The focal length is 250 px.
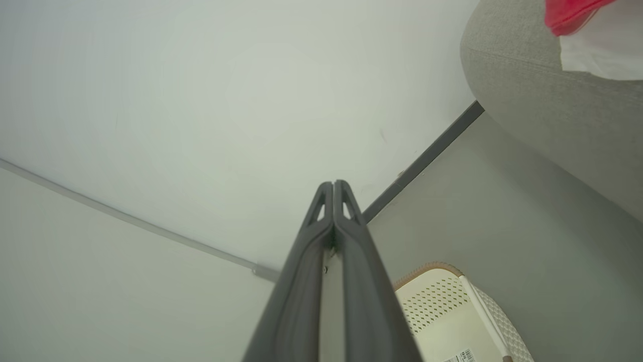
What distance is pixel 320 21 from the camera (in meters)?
0.606

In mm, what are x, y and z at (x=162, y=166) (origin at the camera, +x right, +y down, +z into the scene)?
(-553, -115, 850)

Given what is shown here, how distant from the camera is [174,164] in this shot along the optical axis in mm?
845

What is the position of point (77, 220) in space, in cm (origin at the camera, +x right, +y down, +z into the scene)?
(-85.9, 7.4, 84.2)

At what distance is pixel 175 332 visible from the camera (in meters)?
0.799

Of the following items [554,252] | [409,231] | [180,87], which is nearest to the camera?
[554,252]

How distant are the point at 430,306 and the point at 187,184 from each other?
867mm

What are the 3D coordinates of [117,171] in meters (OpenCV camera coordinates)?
(-0.710, -0.096, 0.847)

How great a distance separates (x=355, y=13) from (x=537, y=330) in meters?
0.776

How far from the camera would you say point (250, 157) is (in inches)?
32.97

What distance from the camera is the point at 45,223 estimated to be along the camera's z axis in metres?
0.772

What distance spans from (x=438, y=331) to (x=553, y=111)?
49.2 centimetres

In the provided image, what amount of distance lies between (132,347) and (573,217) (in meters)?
1.151

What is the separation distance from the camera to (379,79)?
69.5 centimetres

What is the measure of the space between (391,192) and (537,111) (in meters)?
0.620

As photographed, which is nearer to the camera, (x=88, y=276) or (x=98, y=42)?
(x=98, y=42)

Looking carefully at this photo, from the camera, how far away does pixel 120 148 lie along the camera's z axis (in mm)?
787

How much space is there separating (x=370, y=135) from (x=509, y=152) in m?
0.379

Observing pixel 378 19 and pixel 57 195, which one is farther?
pixel 57 195

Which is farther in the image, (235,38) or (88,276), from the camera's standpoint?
(88,276)

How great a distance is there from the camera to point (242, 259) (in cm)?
115.8

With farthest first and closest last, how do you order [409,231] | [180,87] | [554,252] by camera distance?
[409,231] > [180,87] > [554,252]

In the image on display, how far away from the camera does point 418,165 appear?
34.39 inches
